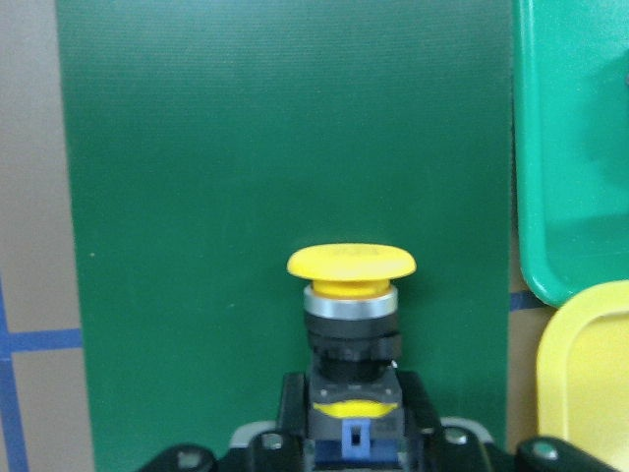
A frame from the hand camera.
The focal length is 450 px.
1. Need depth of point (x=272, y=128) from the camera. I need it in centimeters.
15.2 cm.
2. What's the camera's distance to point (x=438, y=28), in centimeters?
I'd estimate 15.1 cm.
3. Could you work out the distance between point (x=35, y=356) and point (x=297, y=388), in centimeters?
Approximately 16.0 cm.
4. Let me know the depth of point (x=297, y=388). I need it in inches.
I'd estimate 5.7 in.
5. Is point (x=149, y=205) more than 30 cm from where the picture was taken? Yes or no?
no
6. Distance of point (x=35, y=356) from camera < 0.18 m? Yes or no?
no
